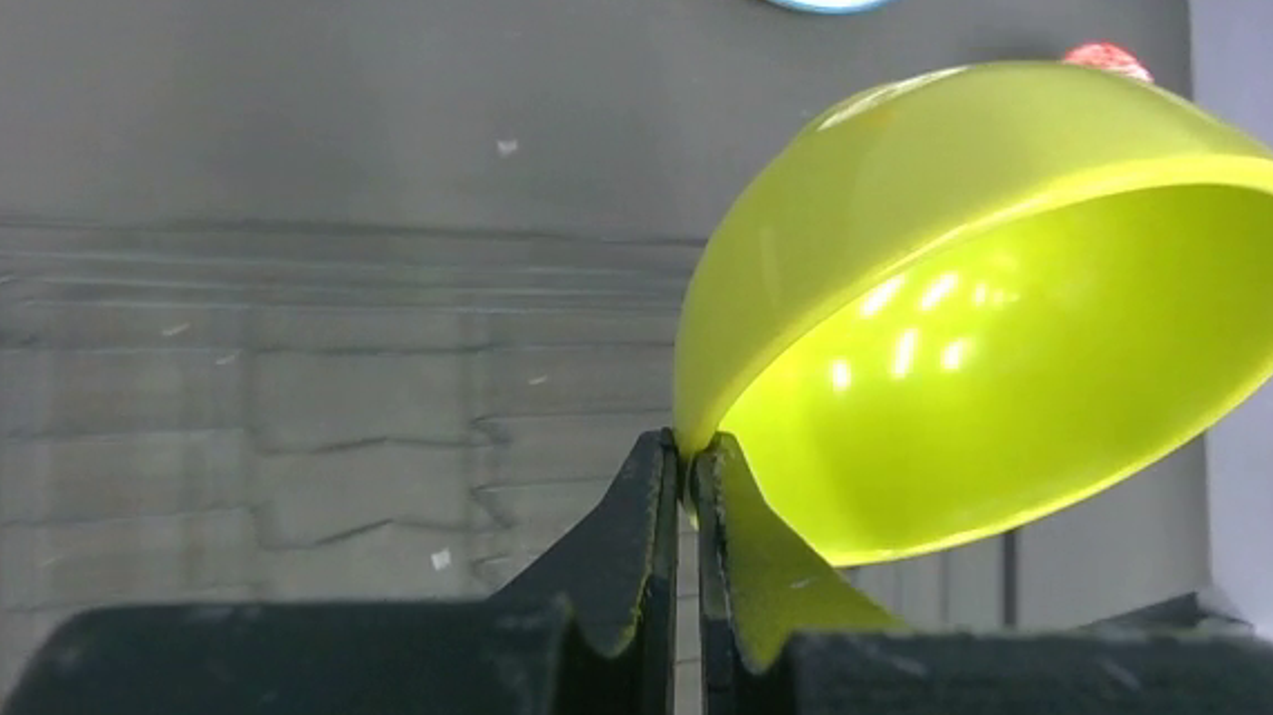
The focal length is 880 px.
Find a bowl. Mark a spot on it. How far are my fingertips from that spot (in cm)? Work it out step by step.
Where the fingertips would meet: at (689, 451), depth ≈ 14.9 cm
Bowl: at (1008, 316), depth ≈ 18.9 cm
Ahead = object depth - fingertip depth = 18.9 - 14.9 = 4.0 cm
Right of the fingertips ≈ 7.0 cm
Down from the fingertips ≈ -2.4 cm
Distance = √(ahead² + right² + down²) = √(4.0² + 7.0² + (-2.4)²) = 8.4 cm
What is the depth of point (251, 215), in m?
0.347
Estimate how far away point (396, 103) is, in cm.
37.2
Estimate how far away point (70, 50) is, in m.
0.318
